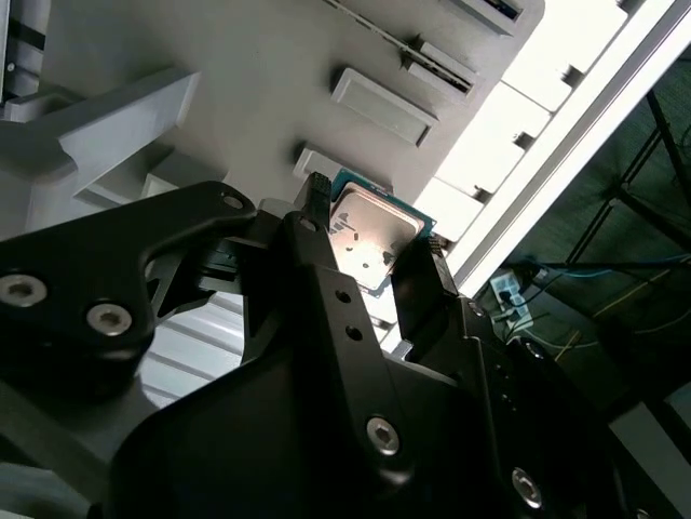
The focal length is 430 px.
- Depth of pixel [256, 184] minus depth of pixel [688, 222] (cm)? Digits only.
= -91.5
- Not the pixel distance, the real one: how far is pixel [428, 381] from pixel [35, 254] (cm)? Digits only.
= 7.5
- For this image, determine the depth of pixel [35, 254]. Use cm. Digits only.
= 6.8
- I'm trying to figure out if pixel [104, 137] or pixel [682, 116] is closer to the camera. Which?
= pixel [104, 137]
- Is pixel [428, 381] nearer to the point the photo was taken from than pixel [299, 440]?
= no
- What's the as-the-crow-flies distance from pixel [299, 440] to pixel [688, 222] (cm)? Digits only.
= 147.3
